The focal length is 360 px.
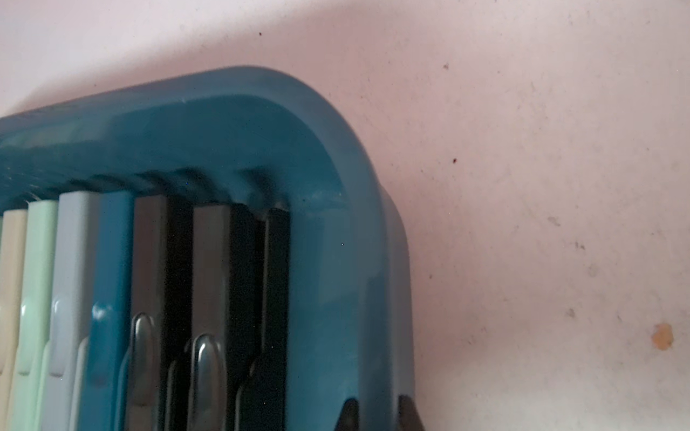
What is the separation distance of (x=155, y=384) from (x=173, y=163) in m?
0.084

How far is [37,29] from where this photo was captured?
304 mm

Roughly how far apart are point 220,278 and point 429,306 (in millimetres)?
82

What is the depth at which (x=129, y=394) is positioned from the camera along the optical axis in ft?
0.505

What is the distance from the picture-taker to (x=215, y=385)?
5.46 inches

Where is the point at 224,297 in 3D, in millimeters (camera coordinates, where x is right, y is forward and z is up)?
(-45, 142, -29)

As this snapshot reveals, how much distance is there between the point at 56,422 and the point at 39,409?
16mm

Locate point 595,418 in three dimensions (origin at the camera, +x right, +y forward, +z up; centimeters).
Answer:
(8.4, 11.4, -6.3)

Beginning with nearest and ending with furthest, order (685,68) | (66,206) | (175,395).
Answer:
1. (685,68)
2. (175,395)
3. (66,206)

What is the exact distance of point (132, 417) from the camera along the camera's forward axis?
0.497ft

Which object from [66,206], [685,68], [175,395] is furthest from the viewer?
[66,206]

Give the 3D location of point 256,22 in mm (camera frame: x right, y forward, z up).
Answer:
(-46, 196, 95)

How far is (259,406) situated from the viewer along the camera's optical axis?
14.6 cm

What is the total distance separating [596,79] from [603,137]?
0.020 m

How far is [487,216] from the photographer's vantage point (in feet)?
0.442

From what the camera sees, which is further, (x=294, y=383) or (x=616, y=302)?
(x=294, y=383)

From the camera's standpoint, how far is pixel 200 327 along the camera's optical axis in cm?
14.4

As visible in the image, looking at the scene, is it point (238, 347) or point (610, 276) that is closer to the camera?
point (610, 276)

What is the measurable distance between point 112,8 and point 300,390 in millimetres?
262

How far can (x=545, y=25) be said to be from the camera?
0.427ft

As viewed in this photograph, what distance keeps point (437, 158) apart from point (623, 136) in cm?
6.5

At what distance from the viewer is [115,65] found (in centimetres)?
25.0

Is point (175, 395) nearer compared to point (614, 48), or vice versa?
point (614, 48)
